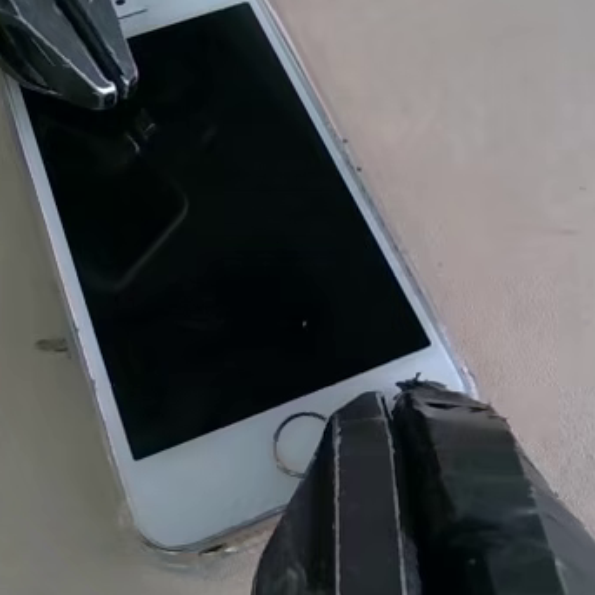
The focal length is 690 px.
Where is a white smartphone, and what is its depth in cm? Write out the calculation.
Location: (218, 140)
Edges: (69, 314), (352, 164)
Size in the image = √((352 - 69)² + (314 - 164)²) = 320 px
True size ≈ 5.6 cm
Depth = focal length × true size / size in the image = 690 × 5.6 / 320 = 12.1 cm
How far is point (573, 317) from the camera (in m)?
0.123
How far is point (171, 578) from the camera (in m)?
0.106
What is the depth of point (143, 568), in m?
0.107
